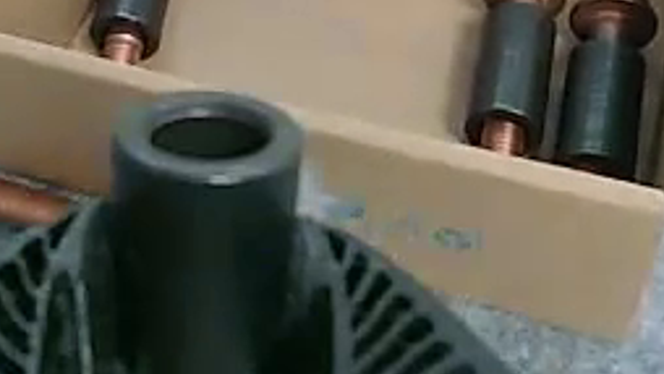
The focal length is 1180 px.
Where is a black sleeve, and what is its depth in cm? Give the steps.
Pixel: (202, 268)
Edge pixels: (87, 270), (298, 296)
Size in the image = √((298 − 87)² + (296 − 270)²) = 213 px
Physical size ≈ 2.1 cm
Depth = focal length × physical size / size in the image = 1180 × 2.1 / 213 = 11.6 cm
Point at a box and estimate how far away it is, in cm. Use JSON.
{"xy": [498, 241], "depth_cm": 23.4}
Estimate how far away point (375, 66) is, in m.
0.299
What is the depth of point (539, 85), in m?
0.275
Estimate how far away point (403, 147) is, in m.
0.223
